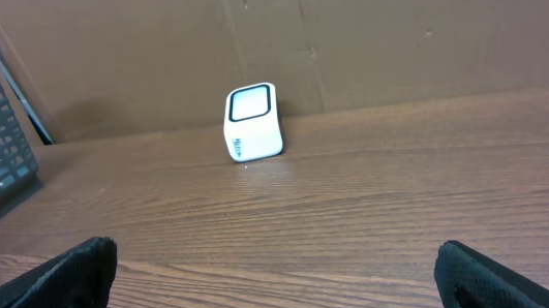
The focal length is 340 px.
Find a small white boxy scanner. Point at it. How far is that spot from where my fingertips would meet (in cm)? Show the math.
Where the fingertips would meet: pixel (276, 256), depth: about 9.5 cm
Small white boxy scanner: pixel (253, 135), depth: about 53.2 cm
Forward = object depth - fingertip depth = 53.2 - 9.5 = 43.7 cm
Right of the fingertips: about -3.7 cm
Down from the fingertips: about -3.0 cm
Distance = sqrt(forward^2 + right^2 + down^2) = sqrt(43.7^2 + (-3.7)^2 + (-3.0)^2) = 44.0 cm
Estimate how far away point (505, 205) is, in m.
0.33
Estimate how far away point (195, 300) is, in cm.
32.4
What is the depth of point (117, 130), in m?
0.86
